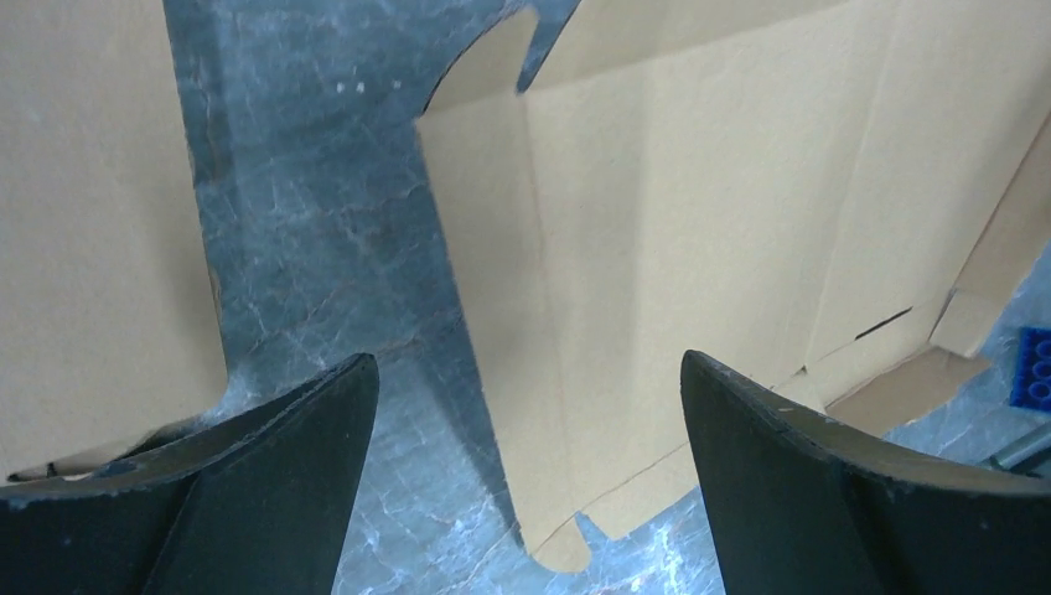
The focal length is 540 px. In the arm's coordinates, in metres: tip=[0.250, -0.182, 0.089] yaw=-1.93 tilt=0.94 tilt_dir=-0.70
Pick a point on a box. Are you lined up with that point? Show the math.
Box: at (728, 191)
Where the gripper would land if lowered vertically: (485, 353)
Offset right in the image ≈ 0.090 m
Offset up in the image ≈ 0.057 m
Image right, in the arm's axes = (cos(yaw), sin(yaw)) = (cos(-1.93), sin(-1.93)) = (-0.352, -0.936)
Image up, in the arm's axes = (-sin(yaw), cos(yaw)) = (0.936, -0.352)
Move = offset right · image right + offset up · image up = 0.090 · (-0.352, -0.936) + 0.057 · (0.936, -0.352) = (0.022, -0.104) m
Target = tip + move = (0.250, -0.182) + (0.022, -0.104) = (0.272, -0.286) m
Length of the move = √(0.022² + (-0.104)²) = 0.106 m
Lined up (within 0.02 m)? 0.106 ≥ 0.02, so no
